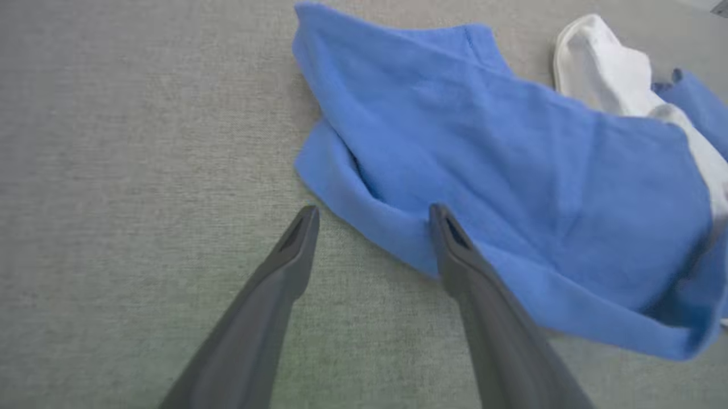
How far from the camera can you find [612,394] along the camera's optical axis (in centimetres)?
12.7

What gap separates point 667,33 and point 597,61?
0.246m

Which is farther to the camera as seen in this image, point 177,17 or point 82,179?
point 177,17

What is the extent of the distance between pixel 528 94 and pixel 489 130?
0.029m

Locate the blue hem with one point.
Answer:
[397,238]

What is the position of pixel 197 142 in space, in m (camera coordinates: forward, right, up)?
(0.128, -0.077, 0.024)

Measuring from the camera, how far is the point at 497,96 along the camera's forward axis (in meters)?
0.135

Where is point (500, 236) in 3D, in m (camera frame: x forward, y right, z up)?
(0.128, 0.064, -0.020)

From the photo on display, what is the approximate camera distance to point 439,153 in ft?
0.441

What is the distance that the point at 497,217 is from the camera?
129 mm

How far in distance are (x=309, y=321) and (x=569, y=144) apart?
0.143 meters

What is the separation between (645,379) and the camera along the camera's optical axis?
13.2 cm

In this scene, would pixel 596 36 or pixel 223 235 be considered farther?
pixel 596 36

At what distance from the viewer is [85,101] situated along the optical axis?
12.6 centimetres

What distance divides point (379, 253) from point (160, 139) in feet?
0.371

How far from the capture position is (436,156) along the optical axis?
0.135 meters

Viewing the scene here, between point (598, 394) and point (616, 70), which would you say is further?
point (616, 70)

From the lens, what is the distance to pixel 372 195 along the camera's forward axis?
0.427 ft
